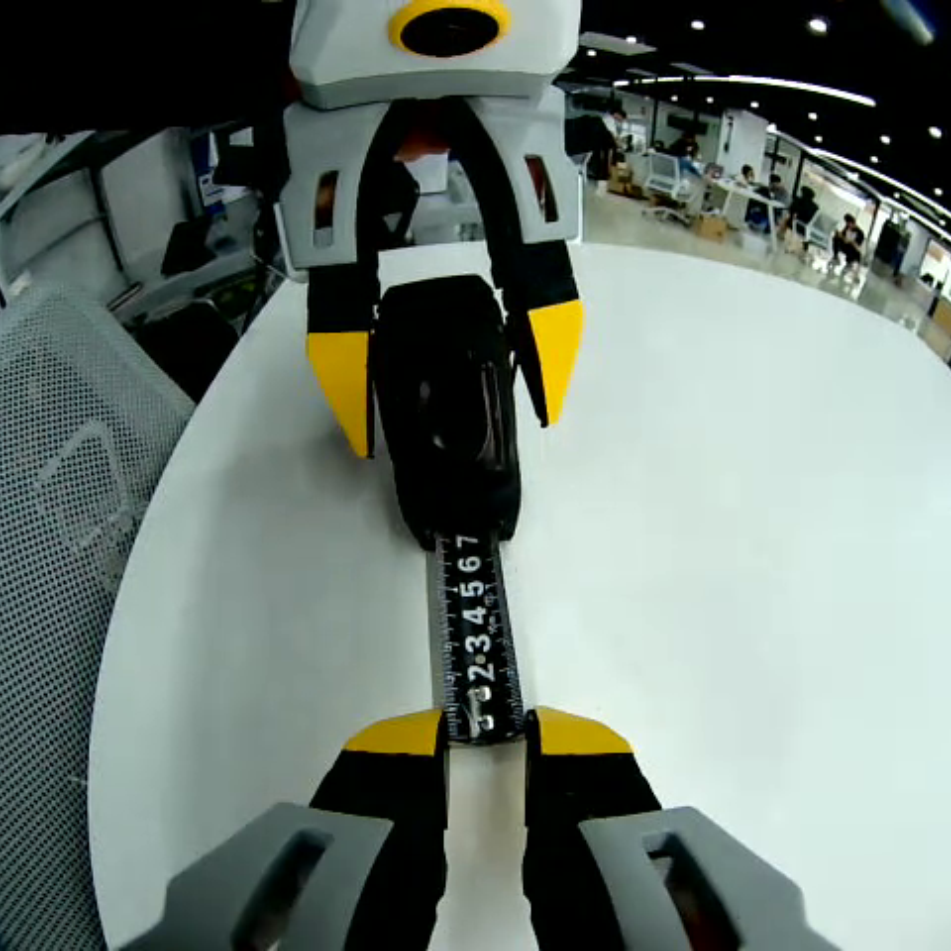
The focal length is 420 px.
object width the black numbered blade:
22 mm
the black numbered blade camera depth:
125 mm
